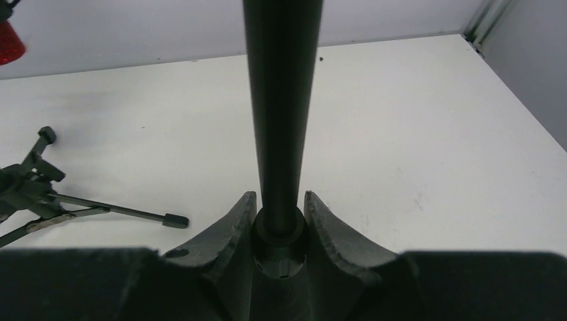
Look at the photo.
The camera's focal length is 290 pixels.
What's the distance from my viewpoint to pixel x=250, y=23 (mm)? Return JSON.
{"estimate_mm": 43}
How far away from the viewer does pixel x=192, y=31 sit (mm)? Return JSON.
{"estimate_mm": 376}
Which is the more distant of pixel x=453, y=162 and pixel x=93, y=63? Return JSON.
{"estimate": "pixel x=93, y=63"}
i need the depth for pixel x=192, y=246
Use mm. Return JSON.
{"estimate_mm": 80}
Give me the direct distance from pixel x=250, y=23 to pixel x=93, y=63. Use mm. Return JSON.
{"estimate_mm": 438}
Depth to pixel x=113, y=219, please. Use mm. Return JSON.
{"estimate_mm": 264}
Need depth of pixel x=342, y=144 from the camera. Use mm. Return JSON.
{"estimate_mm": 316}
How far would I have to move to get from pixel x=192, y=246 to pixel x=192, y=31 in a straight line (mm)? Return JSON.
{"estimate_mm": 367}
